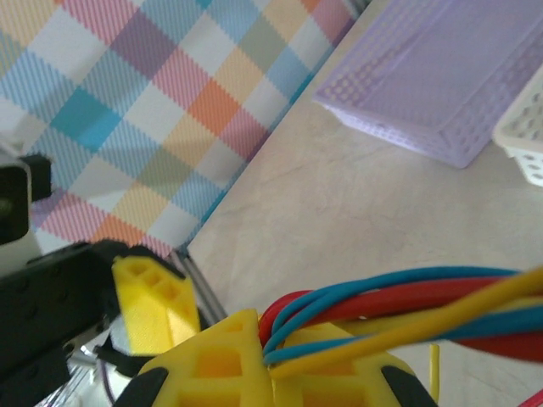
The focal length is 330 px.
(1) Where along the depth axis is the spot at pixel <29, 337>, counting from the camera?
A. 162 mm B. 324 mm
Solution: A. 162 mm
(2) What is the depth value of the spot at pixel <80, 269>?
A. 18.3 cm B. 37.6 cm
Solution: A. 18.3 cm
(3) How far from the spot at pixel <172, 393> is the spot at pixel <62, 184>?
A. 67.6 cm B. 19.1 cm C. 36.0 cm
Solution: A. 67.6 cm
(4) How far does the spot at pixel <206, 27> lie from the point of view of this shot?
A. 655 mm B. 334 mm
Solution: A. 655 mm
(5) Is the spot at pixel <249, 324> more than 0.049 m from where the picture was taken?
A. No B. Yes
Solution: B. Yes
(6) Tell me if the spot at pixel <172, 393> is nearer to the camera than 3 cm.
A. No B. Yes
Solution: A. No
